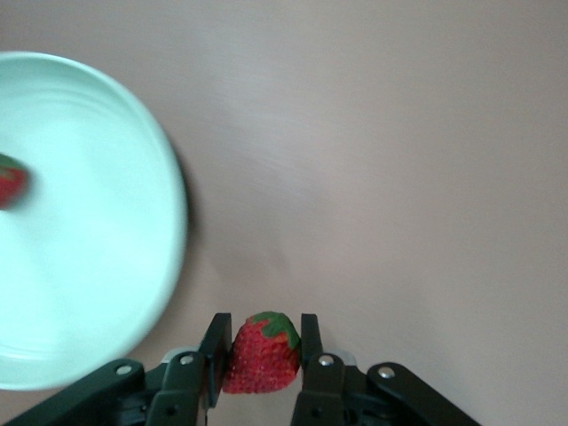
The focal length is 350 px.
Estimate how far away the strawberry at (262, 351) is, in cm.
13.8
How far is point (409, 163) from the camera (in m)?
0.215
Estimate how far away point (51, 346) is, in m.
0.211
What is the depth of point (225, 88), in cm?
22.2
